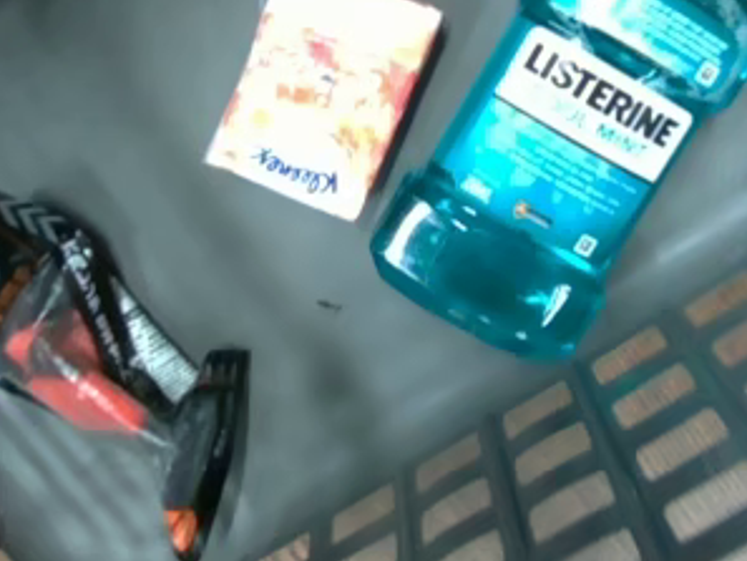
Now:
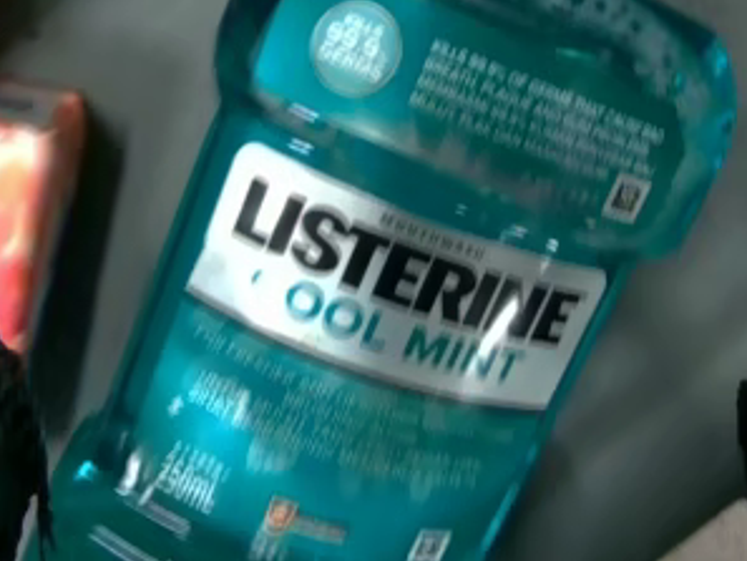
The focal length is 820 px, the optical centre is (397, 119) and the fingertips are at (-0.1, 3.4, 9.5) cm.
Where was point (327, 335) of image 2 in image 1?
[560, 120]
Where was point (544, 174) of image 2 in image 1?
[672, 54]
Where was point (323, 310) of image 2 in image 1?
[561, 107]
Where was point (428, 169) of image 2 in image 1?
[622, 44]
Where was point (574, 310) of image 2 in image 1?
[675, 130]
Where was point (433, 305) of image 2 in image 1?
[612, 112]
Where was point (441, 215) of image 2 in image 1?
[622, 68]
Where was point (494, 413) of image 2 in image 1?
[629, 176]
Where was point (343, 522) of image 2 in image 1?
[549, 218]
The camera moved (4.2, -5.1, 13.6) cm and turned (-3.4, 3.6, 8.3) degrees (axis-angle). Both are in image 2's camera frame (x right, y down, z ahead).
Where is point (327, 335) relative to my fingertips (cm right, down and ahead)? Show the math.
Same point in image 1: (560, 120)
Lens distortion: small
With the camera's turn undone = (560, 120) rotated by (3.4, -3.6, -8.3) degrees = (502, 52)
Shift in y = 52 - 335 = -283 px
Pixels from centre = 52 - 119 = -67 px
Depth = (focal length * move down - pixels from centre * move ahead) / shift = (820 * (-5.1) - (-67) * 13.6) / (-283) = (-4182 - (-911.2)) / (-283) = -3270.8 / (-283) = 11.6 cm
Right of the camera = (x - centre x) * depth / focal length = (327 - 397) * 11.6 / 820 = -1.0 cm
Down from the camera = (y - centre y) * depth / focal length = (335 - 119) * 11.6 / 820 = 3.1 cm
Offset = (right, down, depth) - fingertips = (-1.0, 3.1, 11.6) - (-0.1, 3.4, 9.5) = (-0.9, -0.3, 2.1) cm
Between the fingers? no
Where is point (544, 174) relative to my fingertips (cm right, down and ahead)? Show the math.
Same point in image 1: (672, 54)
Lens distortion: small
With the camera's turn undone = (672, 54) rotated by (3.4, -3.6, -8.3) degrees = (602, -28)
Shift in y = -28 - 174 = -202 px
Pixels from centre = -28 - 119 = -147 px
Depth = (focal length * move down - pixels from centre * move ahead) / shift = (820 * (-5.1) - (-147) * 13.6) / (-202) = (-4182 - (-1999.2)) / (-202) = -2182.8 / (-202) = 10.8 cm
Right of the camera = (x - centre x) * depth / focal length = (544 - 397) * 10.8 / 820 = 1.9 cm
Down from the camera = (y - centre y) * depth / focal length = (174 - 119) * 10.8 / 820 = 0.7 cm
Offset = (right, down, depth) - fingertips = (1.9, 0.7, 10.8) - (-0.1, 3.4, 9.5) = (2.0, -2.7, 1.3) cm
Between the fingers? no
